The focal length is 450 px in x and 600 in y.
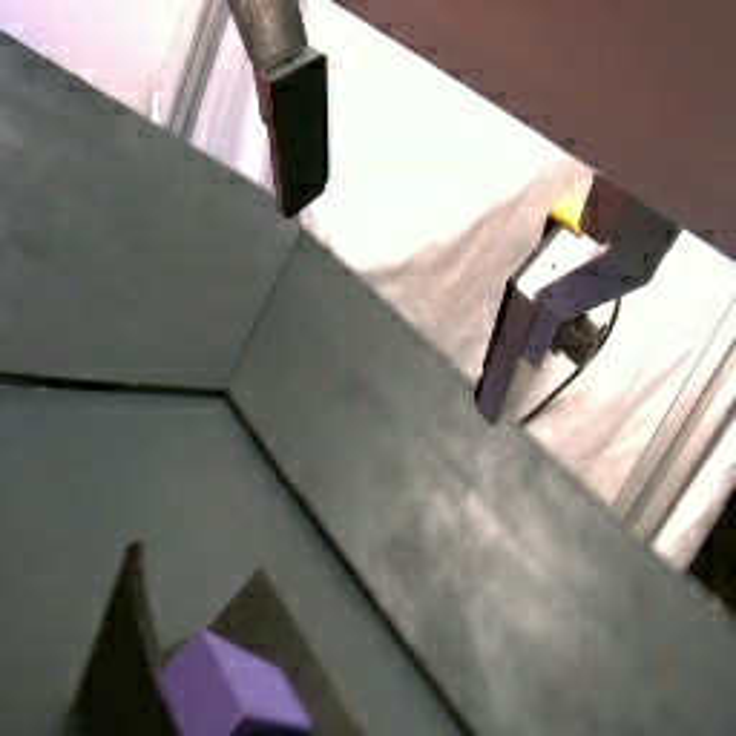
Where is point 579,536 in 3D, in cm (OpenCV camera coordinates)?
(19.8, 11.2, 40.3)

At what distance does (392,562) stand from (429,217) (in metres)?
0.361

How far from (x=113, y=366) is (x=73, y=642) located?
20.9 cm

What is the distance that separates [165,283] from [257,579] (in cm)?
26.3

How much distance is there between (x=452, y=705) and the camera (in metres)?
0.344

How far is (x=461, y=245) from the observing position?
587mm

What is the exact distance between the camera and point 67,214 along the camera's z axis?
37.5cm

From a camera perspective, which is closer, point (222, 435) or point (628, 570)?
point (628, 570)

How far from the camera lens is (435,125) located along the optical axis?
620 millimetres

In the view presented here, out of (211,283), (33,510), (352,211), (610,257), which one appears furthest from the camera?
(352,211)

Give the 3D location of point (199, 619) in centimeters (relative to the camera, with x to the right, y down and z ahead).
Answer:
(-10.1, 11.8, 28.4)

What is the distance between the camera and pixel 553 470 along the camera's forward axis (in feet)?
1.432

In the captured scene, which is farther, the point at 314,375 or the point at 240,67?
the point at 240,67

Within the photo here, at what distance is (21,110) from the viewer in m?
0.355

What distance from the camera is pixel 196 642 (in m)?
0.173

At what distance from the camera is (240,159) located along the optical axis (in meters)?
0.842

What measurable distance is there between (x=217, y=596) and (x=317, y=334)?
274 mm

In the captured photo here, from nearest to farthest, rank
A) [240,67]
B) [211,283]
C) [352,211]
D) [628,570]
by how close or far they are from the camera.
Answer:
[628,570] → [211,283] → [352,211] → [240,67]

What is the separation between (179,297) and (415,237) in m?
0.318

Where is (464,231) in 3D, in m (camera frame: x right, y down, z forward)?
(0.137, -0.136, 0.585)

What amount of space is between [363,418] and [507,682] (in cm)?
22.0

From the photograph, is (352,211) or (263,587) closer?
(263,587)

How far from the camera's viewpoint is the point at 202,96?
2.948 ft
